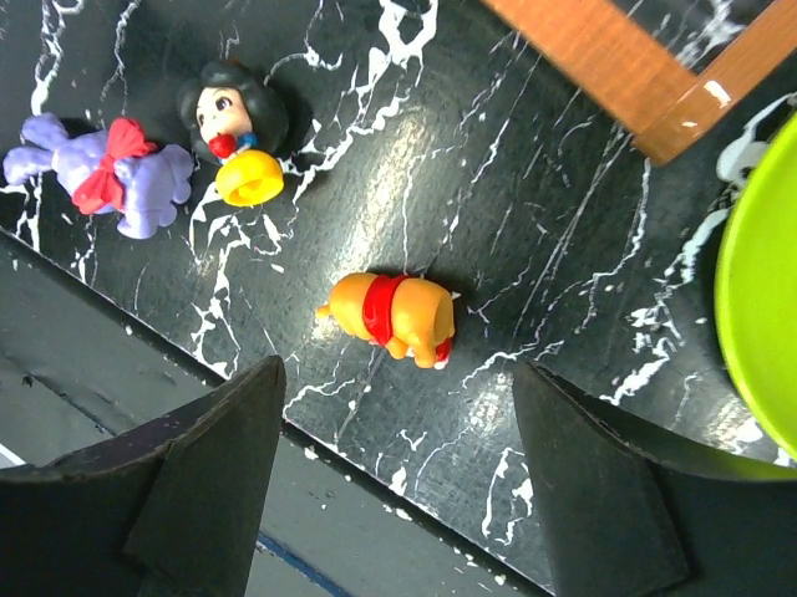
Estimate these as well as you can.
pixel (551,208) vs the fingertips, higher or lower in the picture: higher
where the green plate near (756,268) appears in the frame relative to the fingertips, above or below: above
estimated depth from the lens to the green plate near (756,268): 14.7 centimetres
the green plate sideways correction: 10.9 centimetres to the right
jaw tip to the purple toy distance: 14.3 centimetres
